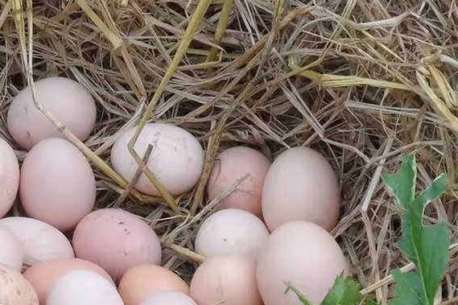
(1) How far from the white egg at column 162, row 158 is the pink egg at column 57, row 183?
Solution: Estimated: 6.5 cm.
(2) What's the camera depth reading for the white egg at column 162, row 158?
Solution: Approximately 82.8 cm.
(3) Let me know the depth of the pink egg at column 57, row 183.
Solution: 80.8 cm or so.
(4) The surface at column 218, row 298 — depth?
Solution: The depth is 76.6 cm.
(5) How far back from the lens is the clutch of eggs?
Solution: 80.9 cm from the camera.
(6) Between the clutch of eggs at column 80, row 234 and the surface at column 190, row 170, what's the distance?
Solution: Looks like 7.8 cm.
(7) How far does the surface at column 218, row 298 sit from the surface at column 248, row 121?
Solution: Approximately 13.2 cm.
